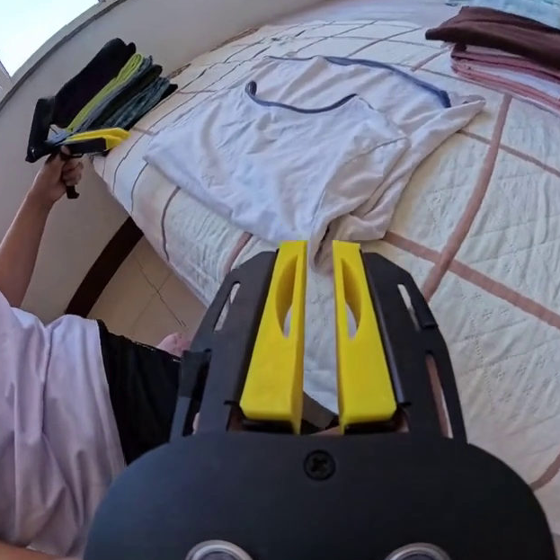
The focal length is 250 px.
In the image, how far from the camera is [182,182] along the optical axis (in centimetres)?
35.1

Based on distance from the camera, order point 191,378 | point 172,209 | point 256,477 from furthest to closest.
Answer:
1. point 172,209
2. point 191,378
3. point 256,477

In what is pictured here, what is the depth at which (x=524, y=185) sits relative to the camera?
6.57 inches

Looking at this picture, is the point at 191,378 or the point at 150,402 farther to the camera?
the point at 150,402

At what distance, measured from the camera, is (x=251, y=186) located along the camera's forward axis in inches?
11.31

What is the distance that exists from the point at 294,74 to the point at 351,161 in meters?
0.378

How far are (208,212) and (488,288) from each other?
0.311 metres

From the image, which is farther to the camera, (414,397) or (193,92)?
(193,92)

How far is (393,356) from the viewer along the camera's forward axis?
0.067 metres

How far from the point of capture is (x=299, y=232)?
0.231 m

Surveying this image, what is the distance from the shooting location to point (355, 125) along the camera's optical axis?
0.887 feet

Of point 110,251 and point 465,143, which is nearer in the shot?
point 465,143

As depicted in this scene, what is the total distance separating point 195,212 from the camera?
321mm

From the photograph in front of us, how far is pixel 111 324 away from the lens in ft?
3.966

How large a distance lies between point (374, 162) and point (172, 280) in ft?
3.601

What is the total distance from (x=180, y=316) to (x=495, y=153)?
3.635 feet

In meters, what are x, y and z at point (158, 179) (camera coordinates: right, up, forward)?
(-0.219, 0.173, 0.403)

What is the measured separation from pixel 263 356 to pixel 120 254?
5.221 feet

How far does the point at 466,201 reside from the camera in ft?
0.608

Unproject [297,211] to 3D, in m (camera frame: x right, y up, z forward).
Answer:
(0.016, 0.068, 0.244)

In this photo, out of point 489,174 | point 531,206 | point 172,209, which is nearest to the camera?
point 531,206

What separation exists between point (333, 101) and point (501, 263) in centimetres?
32.9

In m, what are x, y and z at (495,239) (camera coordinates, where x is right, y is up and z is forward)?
(0.184, 0.036, 0.162)
